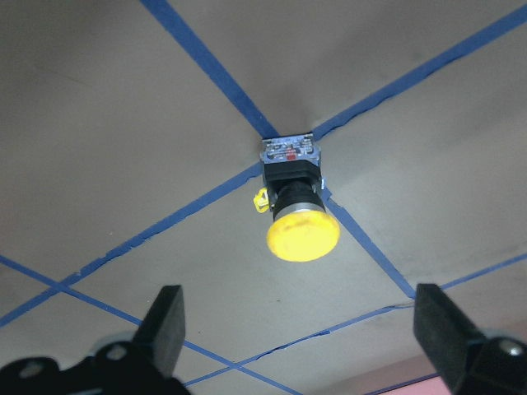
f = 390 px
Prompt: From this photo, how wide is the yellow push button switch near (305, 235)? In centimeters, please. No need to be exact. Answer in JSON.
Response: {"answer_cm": 4}

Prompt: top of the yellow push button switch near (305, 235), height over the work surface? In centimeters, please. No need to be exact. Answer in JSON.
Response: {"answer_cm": 7}

